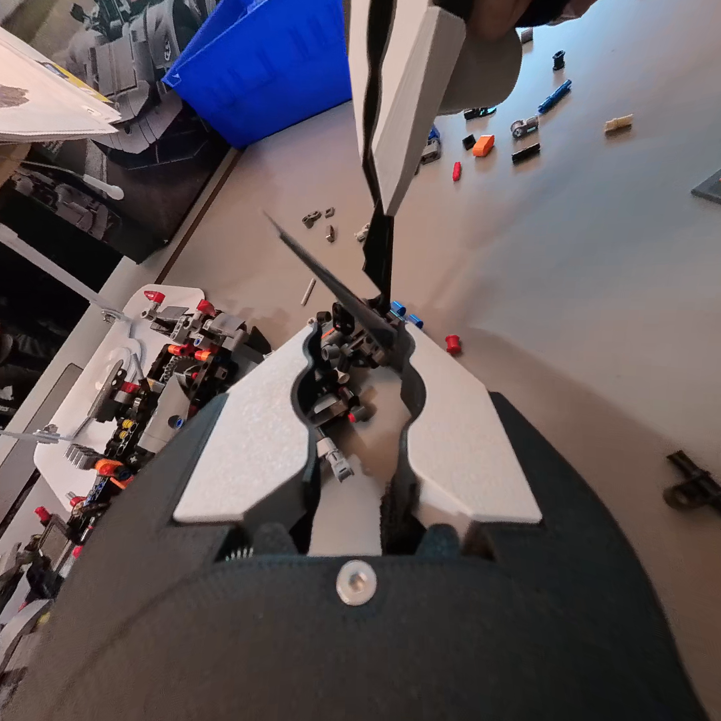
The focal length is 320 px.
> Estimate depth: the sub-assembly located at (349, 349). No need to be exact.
About 17 centimetres
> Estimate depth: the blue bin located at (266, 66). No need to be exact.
About 34 centimetres
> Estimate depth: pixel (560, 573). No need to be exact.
About 5 centimetres
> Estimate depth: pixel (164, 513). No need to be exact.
About 6 centimetres
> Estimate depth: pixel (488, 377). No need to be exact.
About 16 centimetres
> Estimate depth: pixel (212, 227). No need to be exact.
About 39 centimetres
